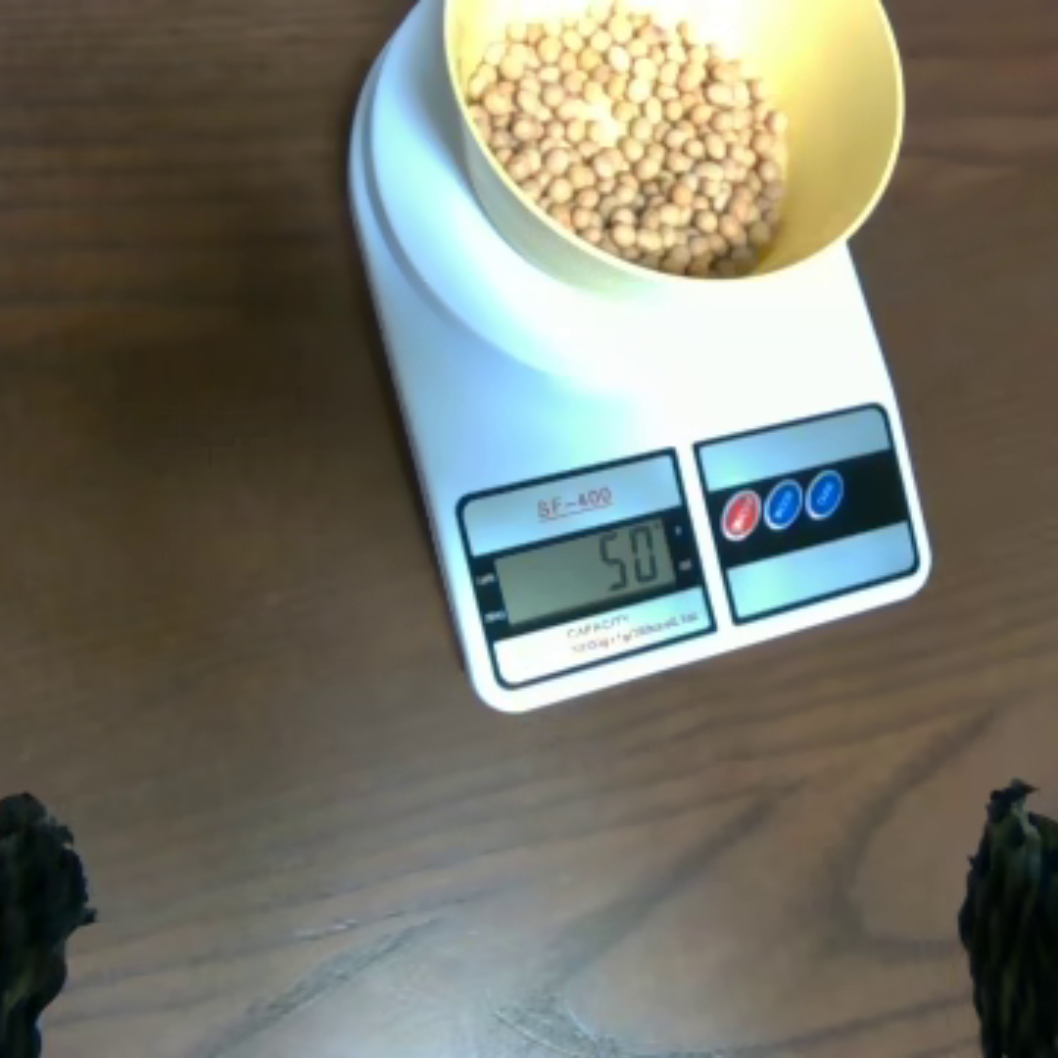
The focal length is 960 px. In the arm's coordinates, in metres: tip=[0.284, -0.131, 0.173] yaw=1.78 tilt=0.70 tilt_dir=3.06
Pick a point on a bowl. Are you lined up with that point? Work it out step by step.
Bowl: pixel (841, 180)
Going straight down, the gripper lands at: (376, 784)
Gap right in the picture ≈ 0.111 m
Gap up in the picture ≈ 0.160 m
Picture right, in the arm's axes = (cos(yaw), sin(yaw)) = (cos(1.78), sin(1.78)) = (-0.208, 0.978)
Picture up, in the arm's axes = (-sin(yaw), cos(yaw)) = (-0.978, -0.208)
Move = gap right × picture right + gap up × picture up = 0.111 × (-0.208, 0.978) + 0.160 × (-0.978, -0.208) = (-0.180, 0.075) m
Goal = tip + move = (0.284, -0.131) + (-0.180, 0.075) = (0.104, -0.056) m
Distance to move = √((-0.180)² + 0.075²) = 0.195 m
Lined up (within 0.02 m)? 0.195 ≥ 0.02, so no
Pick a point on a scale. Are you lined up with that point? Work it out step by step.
Scale: pixel (436, 412)
Going straight down, the gripper lands at: (376, 784)
Gap right in the picture ≈ 0.010 m
Gap up in the picture ≈ 0.101 m
Picture right, in the arm's axes = (cos(yaw), sin(yaw)) = (cos(1.78), sin(1.78)) = (-0.208, 0.978)
Picture up, in the arm's axes = (-sin(yaw), cos(yaw)) = (-0.978, -0.208)
Move = gap right × picture right + gap up × picture up = 0.010 × (-0.208, 0.978) + 0.101 × (-0.978, -0.208) = (-0.101, -0.011) m
Goal = tip + move = (0.284, -0.131) + (-0.101, -0.011) = (0.183, -0.142) m
Distance to move = √((-0.101)² + (-0.011)²) = 0.102 m
Lined up (within 0.02 m)? 0.102 ≥ 0.02, so no
